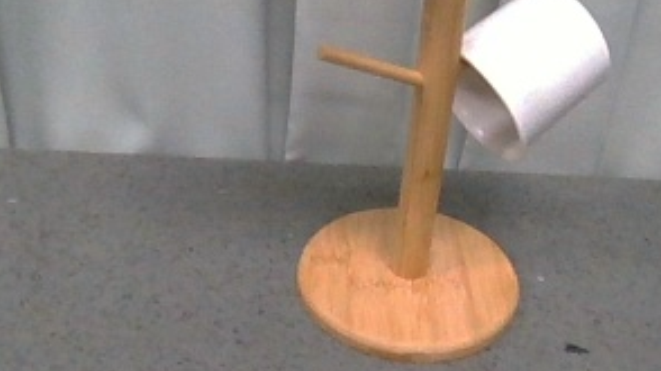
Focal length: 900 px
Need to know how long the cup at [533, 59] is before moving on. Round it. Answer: 0.09 metres
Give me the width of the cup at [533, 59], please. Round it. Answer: 0.06 metres
